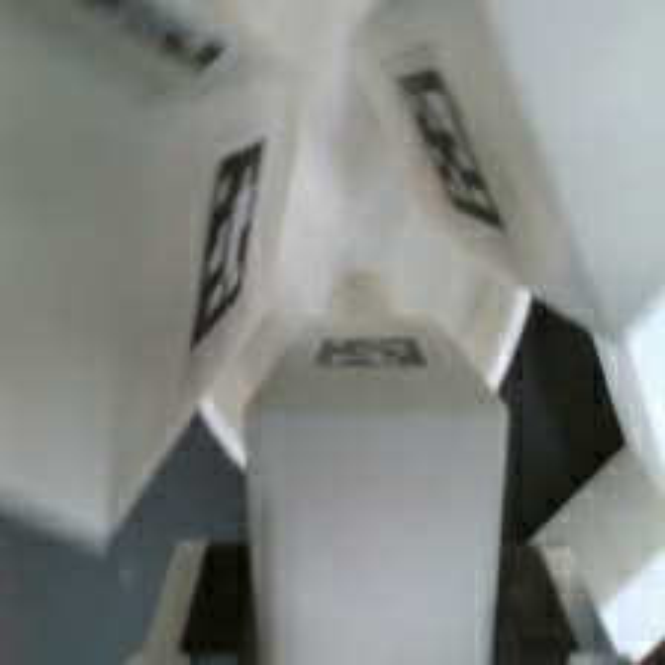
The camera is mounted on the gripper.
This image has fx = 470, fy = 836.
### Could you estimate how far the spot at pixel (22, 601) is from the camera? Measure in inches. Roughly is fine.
~7 inches

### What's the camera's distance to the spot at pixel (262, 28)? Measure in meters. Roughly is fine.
~0.13 meters

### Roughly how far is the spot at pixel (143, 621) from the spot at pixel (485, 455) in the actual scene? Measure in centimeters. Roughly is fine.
~16 centimeters

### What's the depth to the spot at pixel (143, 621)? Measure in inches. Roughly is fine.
~7 inches

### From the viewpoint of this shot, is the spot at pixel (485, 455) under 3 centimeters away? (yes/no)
no

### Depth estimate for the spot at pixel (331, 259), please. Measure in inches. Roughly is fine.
~6 inches

